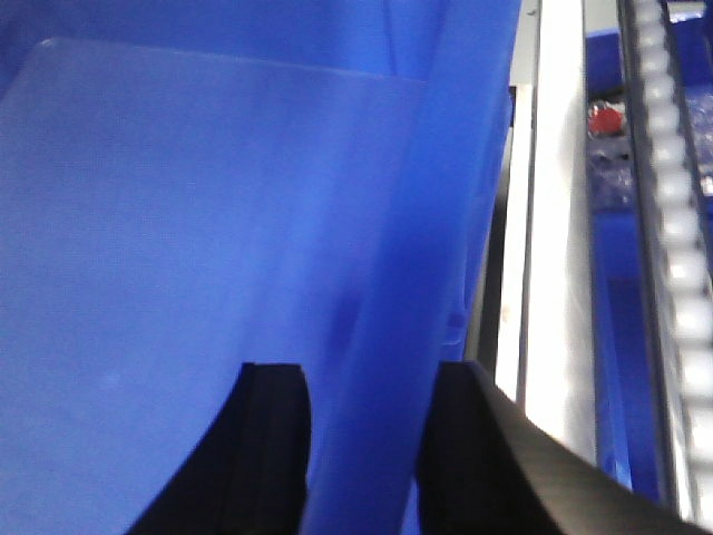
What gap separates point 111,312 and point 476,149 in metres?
0.221

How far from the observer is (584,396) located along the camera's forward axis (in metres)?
0.297

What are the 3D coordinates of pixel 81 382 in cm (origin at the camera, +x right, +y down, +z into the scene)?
(-13.3, 6.7, 26.9)

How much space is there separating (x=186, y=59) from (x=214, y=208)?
0.104m

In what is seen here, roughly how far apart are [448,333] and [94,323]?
17.7 cm

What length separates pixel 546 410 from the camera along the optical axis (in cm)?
29.3

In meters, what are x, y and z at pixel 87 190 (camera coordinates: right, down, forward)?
(-0.151, -0.031, 0.312)

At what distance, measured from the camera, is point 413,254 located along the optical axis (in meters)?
0.116

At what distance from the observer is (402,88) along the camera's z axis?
0.309 meters

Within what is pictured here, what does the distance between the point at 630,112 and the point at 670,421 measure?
24.8cm

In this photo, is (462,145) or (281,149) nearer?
(462,145)

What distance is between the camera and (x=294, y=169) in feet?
0.985

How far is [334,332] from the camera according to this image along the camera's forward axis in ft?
0.869

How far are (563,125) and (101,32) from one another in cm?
31.3

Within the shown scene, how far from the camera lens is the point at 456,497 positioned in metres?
0.076

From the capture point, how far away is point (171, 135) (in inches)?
12.53

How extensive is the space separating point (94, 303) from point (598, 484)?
10.65 inches

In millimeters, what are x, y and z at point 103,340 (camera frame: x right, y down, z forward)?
(-126, 47, 276)

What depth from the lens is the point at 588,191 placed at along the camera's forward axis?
1.222 ft

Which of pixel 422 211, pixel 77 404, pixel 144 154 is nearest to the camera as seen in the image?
pixel 422 211

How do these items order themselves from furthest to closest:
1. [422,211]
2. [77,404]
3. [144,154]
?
[144,154]
[77,404]
[422,211]

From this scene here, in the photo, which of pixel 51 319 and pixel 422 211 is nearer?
pixel 422 211

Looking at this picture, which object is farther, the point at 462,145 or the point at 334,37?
the point at 334,37
